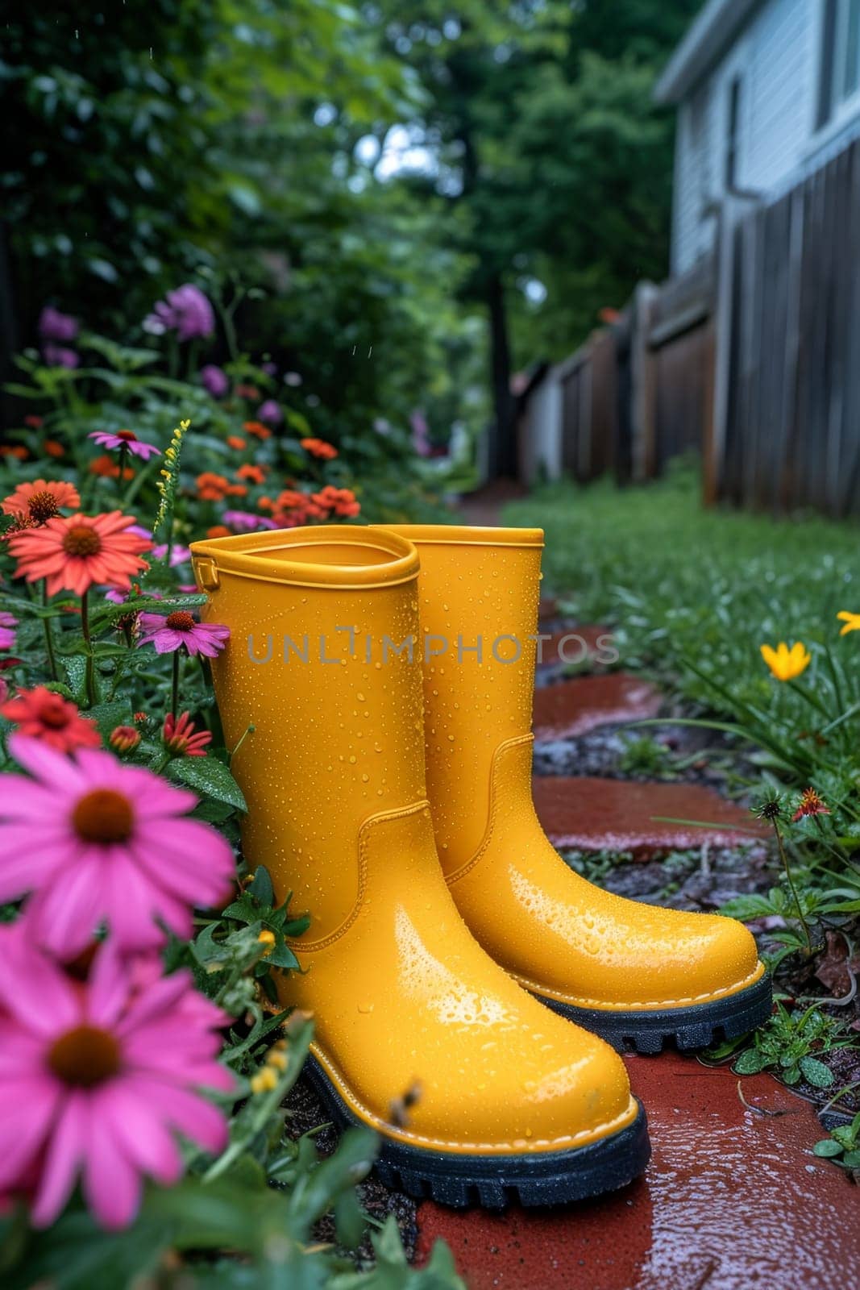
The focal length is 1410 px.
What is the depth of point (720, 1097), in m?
0.807
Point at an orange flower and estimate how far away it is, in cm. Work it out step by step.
Pixel: (80, 552)
Opposite edges: (13, 555), (151, 547)
Span in pixels = sqrt((151 - 13)^2 + (555 - 547)^2) = 138 px
Actual span: about 7.0 cm
Depth = focal length * actual span / span in pixels = 1410 * 7.0 / 138 = 71.5 cm
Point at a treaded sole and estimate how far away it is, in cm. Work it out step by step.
Pixel: (500, 1171)
Opposite edges: (333, 1116), (637, 1175)
Span in pixels = sqrt((637 - 333)^2 + (1175 - 1116)^2) = 310 px
Actual span: about 16.0 cm
Depth = focal length * actual span / span in pixels = 1410 * 16.0 / 310 = 72.8 cm
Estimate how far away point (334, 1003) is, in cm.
80.8
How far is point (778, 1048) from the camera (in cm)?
84.0
